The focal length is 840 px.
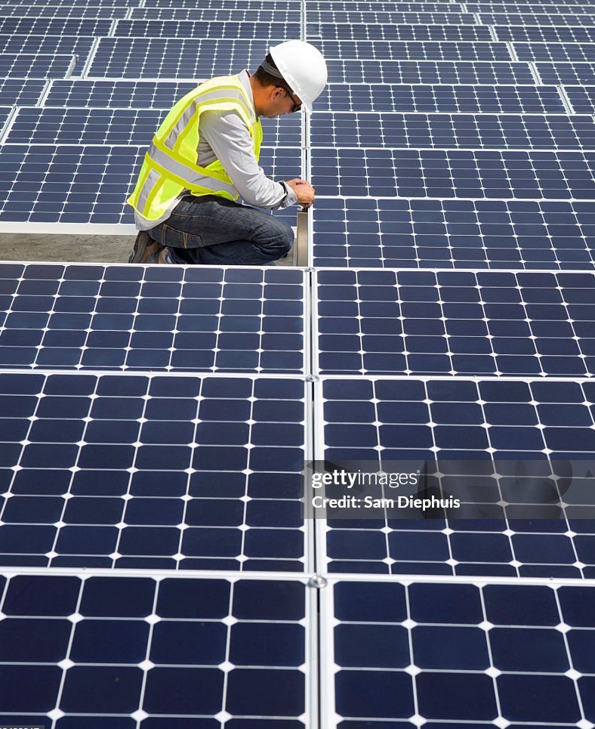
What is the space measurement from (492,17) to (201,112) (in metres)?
11.4

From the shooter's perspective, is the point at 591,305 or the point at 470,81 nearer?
the point at 591,305

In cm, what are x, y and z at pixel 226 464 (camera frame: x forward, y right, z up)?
(393, -33, -47)

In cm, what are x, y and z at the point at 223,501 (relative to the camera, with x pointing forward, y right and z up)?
(374, -33, -61)

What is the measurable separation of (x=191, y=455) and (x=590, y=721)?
2.02 meters

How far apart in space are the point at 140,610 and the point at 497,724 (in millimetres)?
1366

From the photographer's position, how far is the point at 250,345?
476 centimetres

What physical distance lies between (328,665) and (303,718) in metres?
0.22

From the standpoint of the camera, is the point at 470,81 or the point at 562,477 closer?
the point at 562,477

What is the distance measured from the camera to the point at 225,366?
459 cm

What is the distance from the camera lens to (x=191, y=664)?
120 inches

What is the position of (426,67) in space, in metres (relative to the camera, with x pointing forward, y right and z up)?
(12.17, 1.87, 4.30)

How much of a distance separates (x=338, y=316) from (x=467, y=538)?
1889mm

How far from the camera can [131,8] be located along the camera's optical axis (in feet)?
49.3

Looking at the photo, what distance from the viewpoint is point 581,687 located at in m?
3.01

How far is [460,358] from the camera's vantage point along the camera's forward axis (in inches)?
188

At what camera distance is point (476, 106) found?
10.2 metres

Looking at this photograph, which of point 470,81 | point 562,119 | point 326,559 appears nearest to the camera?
point 326,559

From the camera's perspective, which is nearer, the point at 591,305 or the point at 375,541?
the point at 375,541

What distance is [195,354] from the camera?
4.67 metres

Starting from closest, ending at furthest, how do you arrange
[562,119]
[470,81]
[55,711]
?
[55,711] < [562,119] < [470,81]

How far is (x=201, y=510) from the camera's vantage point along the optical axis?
369cm

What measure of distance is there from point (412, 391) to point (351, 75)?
333 inches
